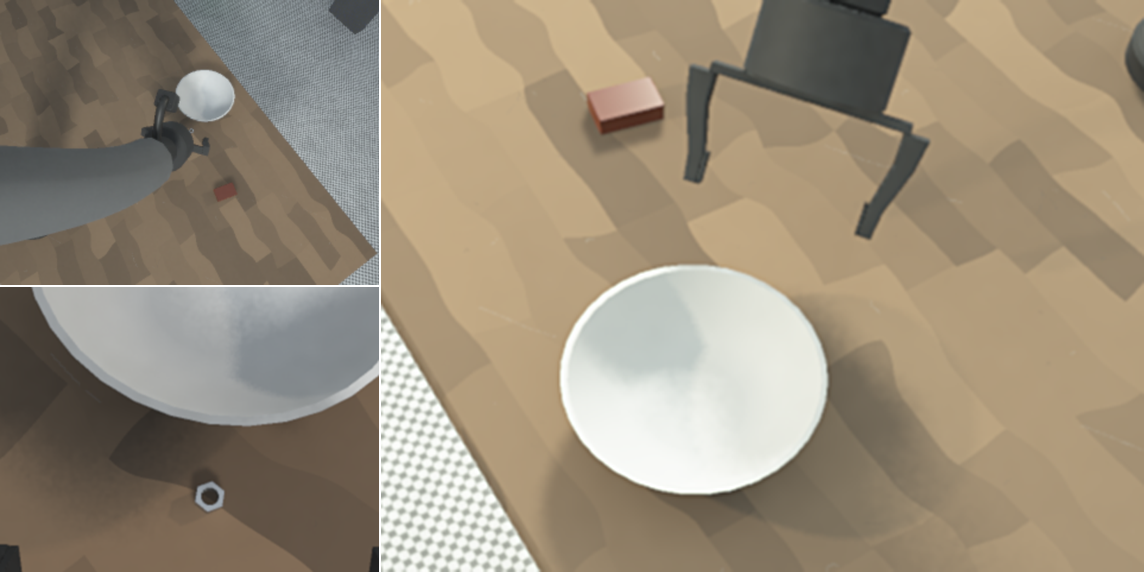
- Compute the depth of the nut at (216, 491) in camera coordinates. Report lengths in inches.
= 8.0
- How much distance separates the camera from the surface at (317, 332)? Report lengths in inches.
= 8.8
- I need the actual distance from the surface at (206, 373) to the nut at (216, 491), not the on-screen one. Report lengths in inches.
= 1.8
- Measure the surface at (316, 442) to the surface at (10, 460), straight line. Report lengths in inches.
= 4.5
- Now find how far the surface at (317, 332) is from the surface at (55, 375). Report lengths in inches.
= 4.1
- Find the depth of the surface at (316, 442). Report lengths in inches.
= 8.5
